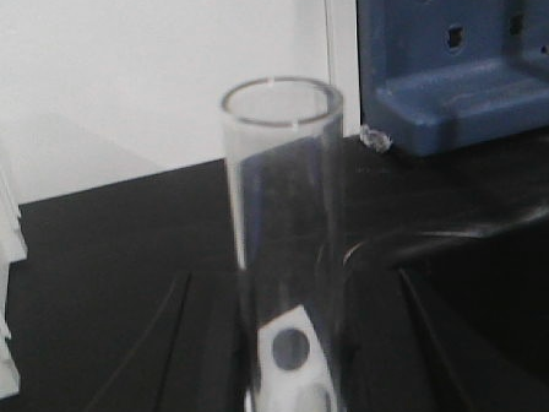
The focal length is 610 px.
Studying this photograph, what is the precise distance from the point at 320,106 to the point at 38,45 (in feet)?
1.538

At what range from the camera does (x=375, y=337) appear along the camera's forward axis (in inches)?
3.70

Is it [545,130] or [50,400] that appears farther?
[545,130]

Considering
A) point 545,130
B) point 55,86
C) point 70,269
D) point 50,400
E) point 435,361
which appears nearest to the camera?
point 435,361

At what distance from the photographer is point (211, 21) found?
0.530 metres

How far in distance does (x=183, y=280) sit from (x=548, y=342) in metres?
0.498

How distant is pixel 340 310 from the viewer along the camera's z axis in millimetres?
100

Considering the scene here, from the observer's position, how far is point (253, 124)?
0.090 metres

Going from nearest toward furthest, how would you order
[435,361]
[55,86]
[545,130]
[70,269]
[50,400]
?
[435,361] → [50,400] → [70,269] → [55,86] → [545,130]

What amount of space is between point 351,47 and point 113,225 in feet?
0.884

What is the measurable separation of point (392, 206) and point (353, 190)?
42 mm

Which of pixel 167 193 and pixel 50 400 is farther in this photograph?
pixel 167 193

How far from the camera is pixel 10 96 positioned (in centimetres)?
51.4

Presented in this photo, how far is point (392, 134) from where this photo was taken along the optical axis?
54.8 centimetres

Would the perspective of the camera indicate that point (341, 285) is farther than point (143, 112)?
No

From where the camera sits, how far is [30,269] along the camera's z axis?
470 millimetres

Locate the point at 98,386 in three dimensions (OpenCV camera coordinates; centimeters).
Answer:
(-10.1, 10.3, 36.7)

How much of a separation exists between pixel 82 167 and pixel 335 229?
19.78 inches

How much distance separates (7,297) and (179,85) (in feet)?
0.745

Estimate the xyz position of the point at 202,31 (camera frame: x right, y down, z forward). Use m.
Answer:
(-0.064, -0.155, 0.533)

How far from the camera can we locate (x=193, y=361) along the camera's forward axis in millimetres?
89

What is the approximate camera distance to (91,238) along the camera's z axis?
0.501 meters

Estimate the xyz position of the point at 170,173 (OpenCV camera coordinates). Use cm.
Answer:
(-9.8, -3.1, 58.1)
